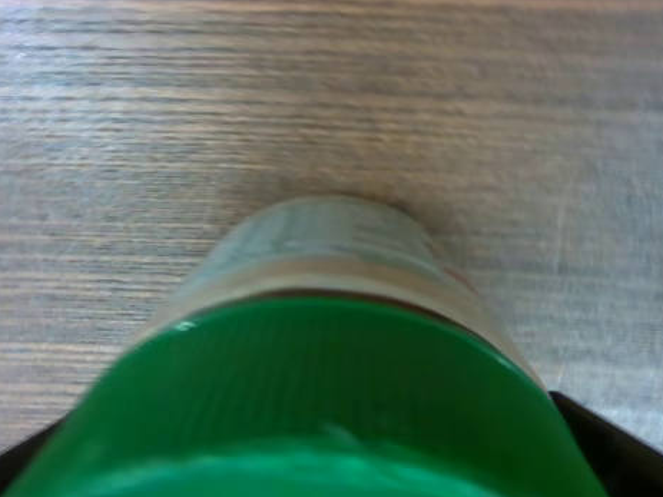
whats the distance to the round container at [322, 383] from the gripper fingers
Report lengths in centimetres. The fingertips are 4.3 centimetres from the round container at [322, 383].
